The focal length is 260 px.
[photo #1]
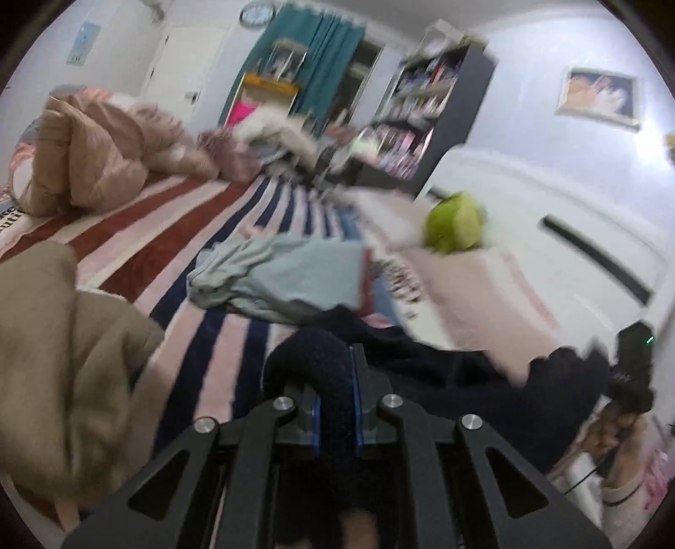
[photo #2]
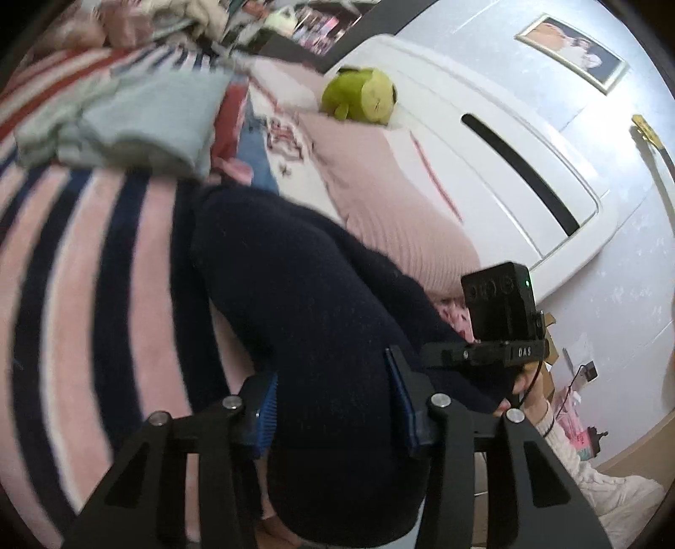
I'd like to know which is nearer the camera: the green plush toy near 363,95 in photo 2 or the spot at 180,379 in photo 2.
the spot at 180,379 in photo 2
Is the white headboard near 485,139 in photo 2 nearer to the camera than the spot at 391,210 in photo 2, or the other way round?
the spot at 391,210 in photo 2
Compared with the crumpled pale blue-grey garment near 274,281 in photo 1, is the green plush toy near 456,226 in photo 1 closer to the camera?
no
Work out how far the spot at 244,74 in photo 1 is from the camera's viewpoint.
192.6cm
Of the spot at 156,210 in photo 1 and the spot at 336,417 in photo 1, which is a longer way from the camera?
the spot at 156,210 in photo 1
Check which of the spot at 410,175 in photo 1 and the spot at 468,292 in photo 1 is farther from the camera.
the spot at 410,175 in photo 1
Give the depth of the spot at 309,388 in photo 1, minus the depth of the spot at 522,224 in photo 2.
-48.9cm
